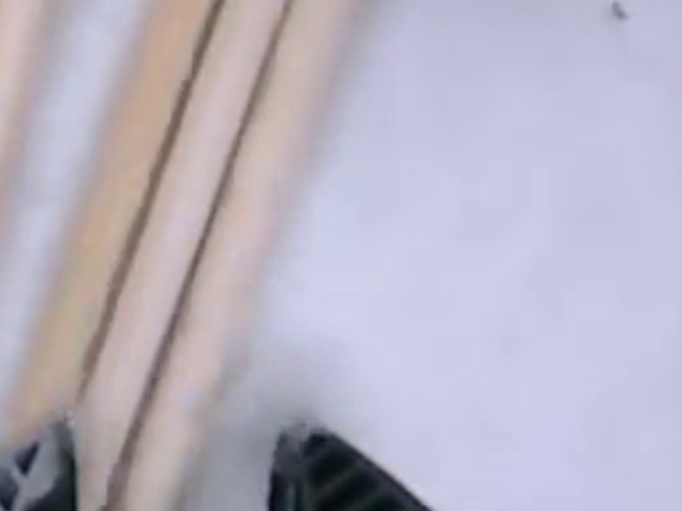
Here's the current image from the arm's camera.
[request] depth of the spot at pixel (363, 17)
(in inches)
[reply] 4.6 in.
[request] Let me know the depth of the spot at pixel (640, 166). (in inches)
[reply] 4.8 in.
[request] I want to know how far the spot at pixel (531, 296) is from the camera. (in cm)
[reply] 12.6 cm.
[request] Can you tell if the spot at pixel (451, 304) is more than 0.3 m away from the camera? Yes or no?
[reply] No.
